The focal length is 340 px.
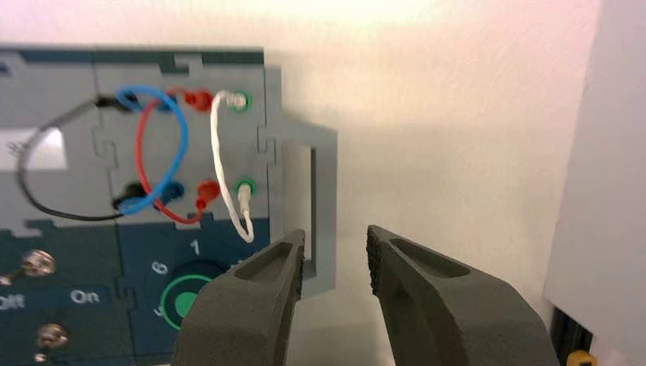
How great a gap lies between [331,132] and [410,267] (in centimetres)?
14.7

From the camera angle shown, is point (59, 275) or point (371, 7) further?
point (371, 7)

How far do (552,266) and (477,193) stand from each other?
0.130 meters

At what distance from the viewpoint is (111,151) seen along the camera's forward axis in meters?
0.208

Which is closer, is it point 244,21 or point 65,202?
point 65,202

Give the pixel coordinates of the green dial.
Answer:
(183, 302)

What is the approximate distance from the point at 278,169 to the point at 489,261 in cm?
27.6

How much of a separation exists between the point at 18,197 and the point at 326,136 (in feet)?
0.647

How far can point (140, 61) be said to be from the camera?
199 millimetres

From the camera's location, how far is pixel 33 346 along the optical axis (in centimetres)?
22.6

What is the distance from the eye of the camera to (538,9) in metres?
0.323

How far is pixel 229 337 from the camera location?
6.8 centimetres

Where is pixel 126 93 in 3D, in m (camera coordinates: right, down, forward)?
(-0.118, -0.054, 0.200)

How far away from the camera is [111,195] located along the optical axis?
0.213 meters

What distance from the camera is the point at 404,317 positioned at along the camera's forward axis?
4.41 inches

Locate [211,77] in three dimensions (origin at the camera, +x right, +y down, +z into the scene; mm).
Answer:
(-69, -65, 208)

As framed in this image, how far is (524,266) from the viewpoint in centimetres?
38.6

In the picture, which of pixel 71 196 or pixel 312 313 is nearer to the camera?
pixel 71 196
